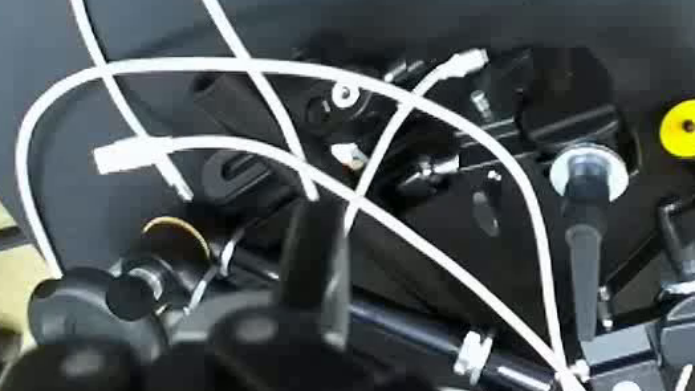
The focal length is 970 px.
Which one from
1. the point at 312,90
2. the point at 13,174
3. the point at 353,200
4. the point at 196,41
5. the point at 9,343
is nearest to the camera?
the point at 353,200

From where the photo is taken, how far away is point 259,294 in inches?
21.98

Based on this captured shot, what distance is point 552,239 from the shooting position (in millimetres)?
537

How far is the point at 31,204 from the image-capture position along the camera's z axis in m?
0.61

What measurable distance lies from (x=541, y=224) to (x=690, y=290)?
0.09 metres

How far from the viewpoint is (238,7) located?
1.712ft

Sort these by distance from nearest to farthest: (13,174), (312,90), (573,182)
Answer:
(573,182)
(312,90)
(13,174)

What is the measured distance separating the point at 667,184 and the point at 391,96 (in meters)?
0.22

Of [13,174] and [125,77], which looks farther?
[13,174]

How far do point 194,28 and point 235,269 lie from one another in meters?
0.14

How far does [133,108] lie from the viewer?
565 mm

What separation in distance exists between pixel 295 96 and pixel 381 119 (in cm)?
4.6

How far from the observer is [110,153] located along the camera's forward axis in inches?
20.10

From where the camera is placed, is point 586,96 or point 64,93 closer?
point 586,96

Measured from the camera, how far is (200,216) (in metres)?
0.58

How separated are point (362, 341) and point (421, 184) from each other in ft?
0.34

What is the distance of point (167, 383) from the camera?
117 millimetres

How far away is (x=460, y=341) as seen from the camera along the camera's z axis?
1.734 feet

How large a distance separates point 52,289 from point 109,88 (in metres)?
0.12

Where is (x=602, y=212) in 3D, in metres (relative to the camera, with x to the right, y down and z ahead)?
(0.113, 0.008, 0.424)

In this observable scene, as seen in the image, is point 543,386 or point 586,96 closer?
point 586,96

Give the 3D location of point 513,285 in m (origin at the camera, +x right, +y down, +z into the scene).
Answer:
(0.102, 0.055, 0.594)

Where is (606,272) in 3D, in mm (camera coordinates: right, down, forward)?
(167, 50, 620)
